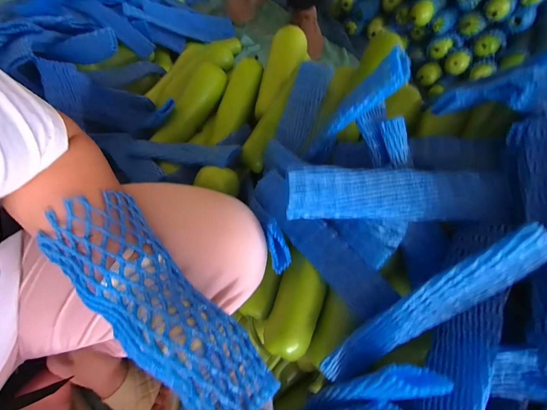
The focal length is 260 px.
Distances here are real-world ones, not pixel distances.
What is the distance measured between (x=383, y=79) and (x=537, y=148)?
0.555 feet

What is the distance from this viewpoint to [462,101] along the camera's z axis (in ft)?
1.004

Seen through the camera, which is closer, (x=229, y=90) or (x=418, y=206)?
(x=418, y=206)

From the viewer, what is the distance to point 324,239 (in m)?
0.319

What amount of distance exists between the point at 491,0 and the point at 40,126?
1.044 m

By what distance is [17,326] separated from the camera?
0.284 m

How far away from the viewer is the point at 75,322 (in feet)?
0.905

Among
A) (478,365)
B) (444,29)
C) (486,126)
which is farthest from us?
(444,29)

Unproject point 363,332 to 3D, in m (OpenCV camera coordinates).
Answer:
(0.093, 0.132, 0.270)

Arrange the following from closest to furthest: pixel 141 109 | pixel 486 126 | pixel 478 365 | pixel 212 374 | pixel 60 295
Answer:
pixel 212 374 → pixel 478 365 → pixel 60 295 → pixel 486 126 → pixel 141 109

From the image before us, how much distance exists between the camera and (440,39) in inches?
31.28

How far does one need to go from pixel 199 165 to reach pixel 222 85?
0.210m

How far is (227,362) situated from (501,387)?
28.3 cm

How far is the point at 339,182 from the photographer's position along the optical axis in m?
0.275

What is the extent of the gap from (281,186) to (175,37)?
2.260 feet

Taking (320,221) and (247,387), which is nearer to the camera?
(247,387)

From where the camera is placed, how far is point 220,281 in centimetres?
25.7

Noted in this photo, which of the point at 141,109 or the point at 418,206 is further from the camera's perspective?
the point at 141,109

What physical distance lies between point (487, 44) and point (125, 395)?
1213 mm

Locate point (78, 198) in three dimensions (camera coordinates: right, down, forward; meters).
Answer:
(-0.169, -0.006, 0.227)

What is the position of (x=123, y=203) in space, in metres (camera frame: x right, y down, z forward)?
(-0.141, -0.002, 0.246)

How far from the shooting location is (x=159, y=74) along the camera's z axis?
677mm

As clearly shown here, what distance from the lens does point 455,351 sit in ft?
0.859
